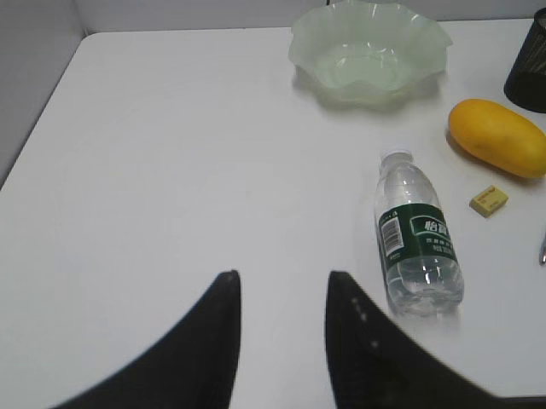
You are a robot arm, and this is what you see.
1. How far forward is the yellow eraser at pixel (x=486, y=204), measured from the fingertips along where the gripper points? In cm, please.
29.7 cm.
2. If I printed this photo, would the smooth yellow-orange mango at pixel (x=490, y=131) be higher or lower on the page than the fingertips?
Higher.
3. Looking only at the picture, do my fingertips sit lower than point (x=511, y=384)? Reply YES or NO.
NO.
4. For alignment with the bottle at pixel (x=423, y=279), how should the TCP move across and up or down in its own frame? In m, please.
Right: 0.116 m; down: 0.112 m.
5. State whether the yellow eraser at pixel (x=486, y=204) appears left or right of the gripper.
Right.
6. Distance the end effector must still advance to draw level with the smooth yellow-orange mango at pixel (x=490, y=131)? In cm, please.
34.7 cm.
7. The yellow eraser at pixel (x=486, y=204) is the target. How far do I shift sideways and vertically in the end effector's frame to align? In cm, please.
Right: 21.2 cm; down: 9.1 cm.
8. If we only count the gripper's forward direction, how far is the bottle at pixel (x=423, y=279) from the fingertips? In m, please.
0.191 m.
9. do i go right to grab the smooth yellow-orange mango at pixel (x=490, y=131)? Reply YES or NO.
YES.
